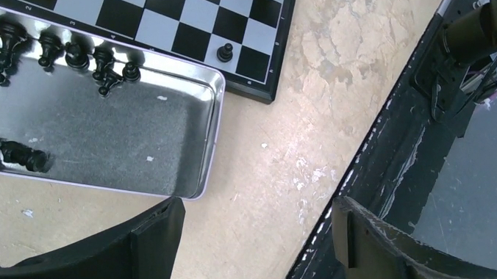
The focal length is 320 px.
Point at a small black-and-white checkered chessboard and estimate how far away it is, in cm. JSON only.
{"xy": [176, 13], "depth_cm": 29.8}
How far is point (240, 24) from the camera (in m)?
0.322
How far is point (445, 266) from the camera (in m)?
0.075
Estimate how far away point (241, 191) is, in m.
0.319
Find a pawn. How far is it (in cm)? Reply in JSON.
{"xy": [49, 40], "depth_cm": 25.6}
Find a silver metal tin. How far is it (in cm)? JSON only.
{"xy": [127, 140], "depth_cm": 28.3}
